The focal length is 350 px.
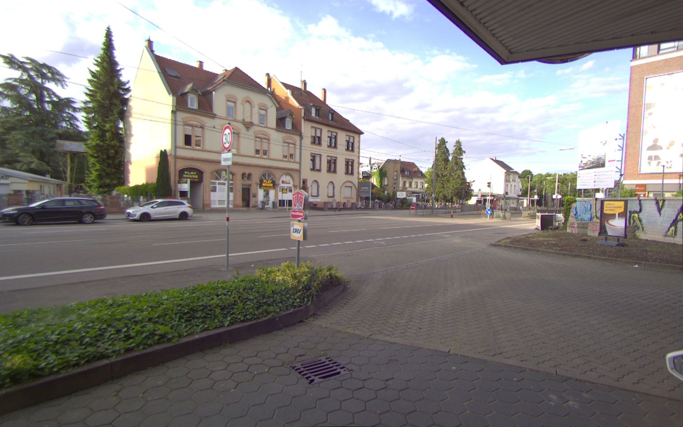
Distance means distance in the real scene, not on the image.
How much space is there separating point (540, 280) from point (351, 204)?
1630 inches

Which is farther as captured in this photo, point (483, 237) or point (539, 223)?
point (539, 223)

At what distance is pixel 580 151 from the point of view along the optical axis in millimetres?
18845

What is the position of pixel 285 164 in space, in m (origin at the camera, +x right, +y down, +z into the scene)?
(-7.17, -6.04, 42.88)

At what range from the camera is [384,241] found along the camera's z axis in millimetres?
14851

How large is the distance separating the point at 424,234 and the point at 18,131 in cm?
7080

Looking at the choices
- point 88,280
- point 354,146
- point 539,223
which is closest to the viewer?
point 88,280

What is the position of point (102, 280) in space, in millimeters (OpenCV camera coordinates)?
(-4662, 1197, 6753)

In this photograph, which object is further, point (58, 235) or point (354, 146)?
point (354, 146)

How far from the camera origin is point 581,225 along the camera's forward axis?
733 inches

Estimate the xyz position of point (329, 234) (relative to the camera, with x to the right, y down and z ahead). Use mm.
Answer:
(-676, 838, 16487)

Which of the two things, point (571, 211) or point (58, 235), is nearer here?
point (58, 235)

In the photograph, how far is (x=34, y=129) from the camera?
6066 cm

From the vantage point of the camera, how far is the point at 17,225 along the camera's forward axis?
17149 mm

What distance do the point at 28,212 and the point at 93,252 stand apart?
1364cm

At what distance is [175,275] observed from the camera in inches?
289

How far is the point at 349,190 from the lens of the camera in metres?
53.0

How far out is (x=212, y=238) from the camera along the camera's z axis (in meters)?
13.7

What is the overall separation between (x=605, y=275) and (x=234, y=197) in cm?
3516

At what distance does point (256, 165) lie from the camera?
39739 mm

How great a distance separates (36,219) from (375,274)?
21.3m

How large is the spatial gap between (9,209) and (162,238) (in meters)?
12.2

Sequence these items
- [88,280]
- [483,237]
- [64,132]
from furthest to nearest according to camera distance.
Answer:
[64,132]
[483,237]
[88,280]
